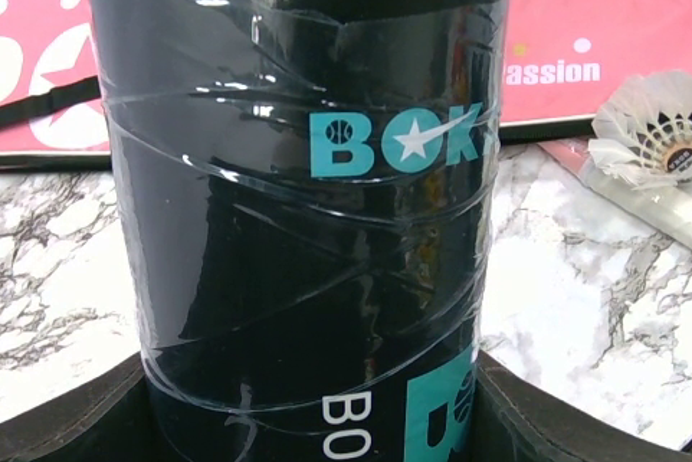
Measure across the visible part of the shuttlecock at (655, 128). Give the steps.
Physical span ≈ 6.4 cm
Edge pixels: (642, 188), (668, 72)
Span in the image = √((668 - 642)² + (188 - 72)²) = 119 px
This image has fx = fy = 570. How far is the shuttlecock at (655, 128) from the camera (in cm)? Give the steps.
Depth = focal length · physical span / span in the image = 570 · 6.4 / 119 = 30.7 cm
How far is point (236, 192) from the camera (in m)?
0.08
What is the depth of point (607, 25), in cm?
35.6
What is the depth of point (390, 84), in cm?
7.3
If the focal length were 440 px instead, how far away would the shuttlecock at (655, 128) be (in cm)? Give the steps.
Depth = focal length · physical span / span in the image = 440 · 6.4 / 119 = 23.7 cm
